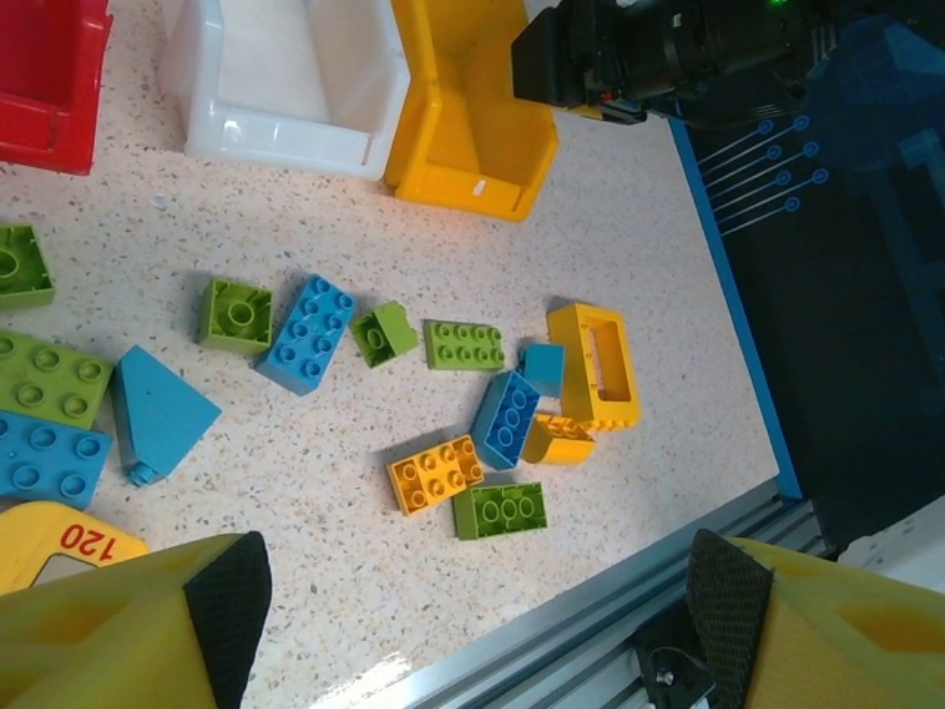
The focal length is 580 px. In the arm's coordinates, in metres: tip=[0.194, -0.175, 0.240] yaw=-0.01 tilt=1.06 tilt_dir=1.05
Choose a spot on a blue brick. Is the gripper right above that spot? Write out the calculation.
Blue brick: at (50, 461)
Where the gripper would land: (145, 576)
Error right in the picture ≈ -0.047 m
Error up in the picture ≈ 0.043 m
Picture right, in the arm's axes = (cos(yaw), sin(yaw)) = (cos(-0.01), sin(-0.01)) = (1.000, -0.010)
Picture up, in the arm's axes = (-sin(yaw), cos(yaw)) = (0.010, 1.000)
Move = error right × picture right + error up × picture up = -0.047 × (1.000, -0.010) + 0.043 × (0.010, 1.000) = (-0.047, 0.043) m
New position = tip + move = (0.194, -0.175) + (-0.047, 0.043) = (0.147, -0.132) m
Distance to move = √((-0.047)² + 0.043²) = 0.064 m
Lined up (within 0.02 m)? 0.064 ≥ 0.02, so no
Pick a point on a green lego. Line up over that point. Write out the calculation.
Green lego: at (496, 510)
Where the gripper would land: (145, 576)
Error right in the picture ≈ 0.192 m
Error up in the picture ≈ 0.044 m
Picture right, in the arm's axes = (cos(yaw), sin(yaw)) = (cos(-0.01), sin(-0.01)) = (1.000, -0.010)
Picture up, in the arm's axes = (-sin(yaw), cos(yaw)) = (0.010, 1.000)
Move = error right × picture right + error up × picture up = 0.192 × (1.000, -0.010) + 0.044 × (0.010, 1.000) = (0.192, 0.042) m
New position = tip + move = (0.194, -0.175) + (0.192, 0.042) = (0.386, -0.133) m
Distance to move = √(0.192² + 0.042²) = 0.197 m
Lined up to begin with (within 0.02 m)? 0.197 ≥ 0.02, so no
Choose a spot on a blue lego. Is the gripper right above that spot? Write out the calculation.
Blue lego: at (300, 355)
Where the gripper would land: (145, 576)
Error right in the picture ≈ 0.051 m
Error up in the picture ≈ 0.115 m
Picture right, in the arm's axes = (cos(yaw), sin(yaw)) = (cos(-0.01), sin(-0.01)) = (1.000, -0.010)
Picture up, in the arm's axes = (-sin(yaw), cos(yaw)) = (0.010, 1.000)
Move = error right × picture right + error up × picture up = 0.051 × (1.000, -0.010) + 0.115 × (0.010, 1.000) = (0.052, 0.114) m
New position = tip + move = (0.194, -0.175) + (0.052, 0.114) = (0.246, -0.061) m
Distance to move = √(0.052² + 0.114²) = 0.125 m
Lined up (within 0.02 m)? 0.125 ≥ 0.02, so no
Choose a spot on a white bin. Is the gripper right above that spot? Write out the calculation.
White bin: at (281, 81)
Where the gripper would land: (145, 576)
Error right in the picture ≈ 0.019 m
Error up in the picture ≈ 0.307 m
Picture right, in the arm's axes = (cos(yaw), sin(yaw)) = (cos(-0.01), sin(-0.01)) = (1.000, -0.010)
Picture up, in the arm's axes = (-sin(yaw), cos(yaw)) = (0.010, 1.000)
Move = error right × picture right + error up × picture up = 0.019 × (1.000, -0.010) + 0.307 × (0.010, 1.000) = (0.022, 0.307) m
New position = tip + move = (0.194, -0.175) + (0.022, 0.307) = (0.216, 0.132) m
Distance to move = √(0.022² + 0.307²) = 0.308 m
Lined up (within 0.02 m)? 0.308 ≥ 0.02, so no
